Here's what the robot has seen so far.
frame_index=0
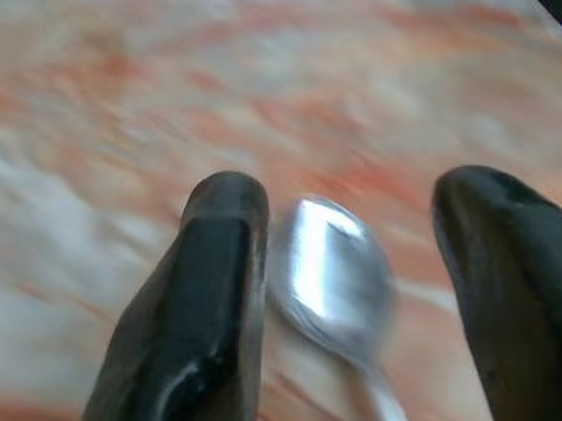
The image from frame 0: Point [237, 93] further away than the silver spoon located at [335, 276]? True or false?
True
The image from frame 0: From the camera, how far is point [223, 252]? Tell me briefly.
The z-distance from the camera to point [223, 252] is 7 centimetres.
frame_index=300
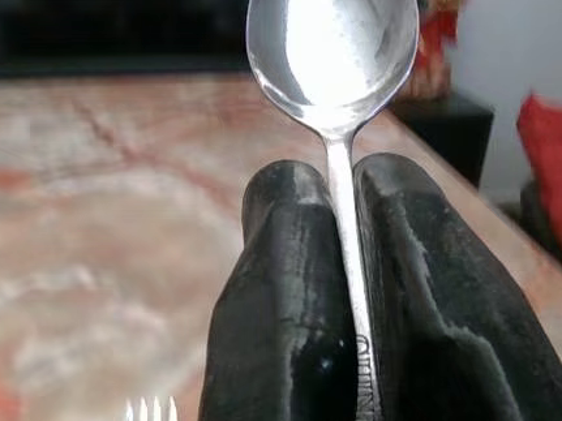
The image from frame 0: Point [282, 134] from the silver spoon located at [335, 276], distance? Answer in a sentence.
A string stretched from point [282, 134] to the silver spoon located at [335, 276] would measure 12 centimetres.
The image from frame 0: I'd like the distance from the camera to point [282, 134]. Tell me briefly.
Measured from the camera, point [282, 134] is 26 centimetres away.
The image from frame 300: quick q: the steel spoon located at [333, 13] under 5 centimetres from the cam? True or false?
False
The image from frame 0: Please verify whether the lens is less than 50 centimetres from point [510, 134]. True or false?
True
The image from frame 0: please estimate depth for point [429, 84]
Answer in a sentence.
The distance from the camera to point [429, 84] comes out to 31 centimetres.
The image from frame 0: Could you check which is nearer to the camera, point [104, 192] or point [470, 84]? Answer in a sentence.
Between point [470, 84] and point [104, 192], the nearer to the camera turns out to be point [104, 192].
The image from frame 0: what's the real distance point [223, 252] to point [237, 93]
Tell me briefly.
Point [223, 252] and point [237, 93] sit about 23 centimetres from each other.
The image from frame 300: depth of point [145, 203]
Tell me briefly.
Point [145, 203] is at a depth of 43 centimetres.
